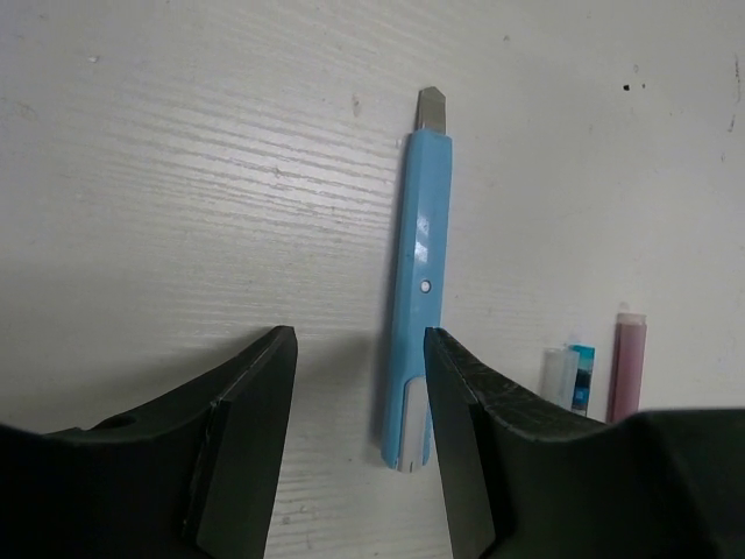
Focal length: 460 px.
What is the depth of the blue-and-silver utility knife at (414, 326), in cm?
17.0
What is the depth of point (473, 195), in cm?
18.4
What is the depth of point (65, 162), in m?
0.12
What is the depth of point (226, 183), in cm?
14.1
